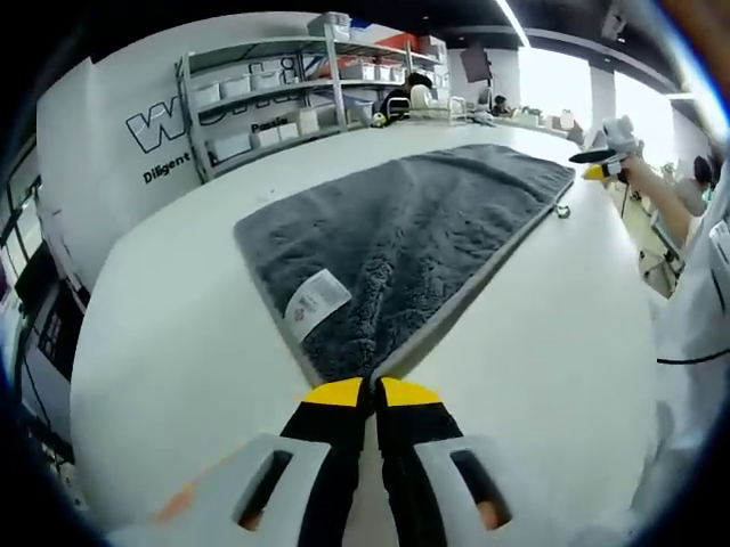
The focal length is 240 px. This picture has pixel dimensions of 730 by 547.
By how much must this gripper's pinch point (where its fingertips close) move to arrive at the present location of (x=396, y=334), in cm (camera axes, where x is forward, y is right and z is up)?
(2.0, 2.0, 1.3)

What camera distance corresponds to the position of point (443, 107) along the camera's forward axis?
102.7 cm

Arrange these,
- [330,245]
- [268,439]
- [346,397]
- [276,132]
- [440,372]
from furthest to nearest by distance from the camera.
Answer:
[276,132] > [330,245] > [440,372] > [346,397] > [268,439]

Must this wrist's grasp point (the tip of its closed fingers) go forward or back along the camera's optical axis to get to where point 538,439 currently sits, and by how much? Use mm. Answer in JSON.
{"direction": "back", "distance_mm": 44}

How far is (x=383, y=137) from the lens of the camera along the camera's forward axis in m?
0.84

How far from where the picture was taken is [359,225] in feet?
0.86

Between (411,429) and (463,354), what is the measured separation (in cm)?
7.7

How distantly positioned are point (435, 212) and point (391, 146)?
1.624ft

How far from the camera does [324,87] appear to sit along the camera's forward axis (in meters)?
2.35

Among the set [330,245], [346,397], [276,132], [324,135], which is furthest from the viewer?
[324,135]

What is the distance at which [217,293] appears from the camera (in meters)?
0.21

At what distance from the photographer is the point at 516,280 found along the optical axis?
174mm

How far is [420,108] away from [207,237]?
1.31 m

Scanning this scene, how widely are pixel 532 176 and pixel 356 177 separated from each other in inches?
13.31

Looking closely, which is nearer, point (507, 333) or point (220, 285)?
point (507, 333)

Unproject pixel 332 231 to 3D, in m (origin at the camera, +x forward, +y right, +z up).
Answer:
(0.258, -0.039, 0.045)

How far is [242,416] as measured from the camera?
113 mm

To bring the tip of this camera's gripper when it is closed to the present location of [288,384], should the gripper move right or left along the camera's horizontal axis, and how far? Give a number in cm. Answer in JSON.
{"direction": "left", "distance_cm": 4.6}

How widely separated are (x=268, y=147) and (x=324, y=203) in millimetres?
2207

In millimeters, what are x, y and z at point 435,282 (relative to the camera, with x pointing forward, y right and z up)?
(175, 49, -6)

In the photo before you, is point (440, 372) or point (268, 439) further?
point (440, 372)

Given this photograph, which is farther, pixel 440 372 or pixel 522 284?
pixel 522 284

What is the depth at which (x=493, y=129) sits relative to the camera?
1.09m

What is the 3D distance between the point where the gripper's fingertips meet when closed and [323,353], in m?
0.03

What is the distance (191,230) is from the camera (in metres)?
0.36

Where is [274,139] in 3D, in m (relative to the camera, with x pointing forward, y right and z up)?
(2.034, -0.946, 1.349)

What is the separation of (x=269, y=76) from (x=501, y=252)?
8.451 feet
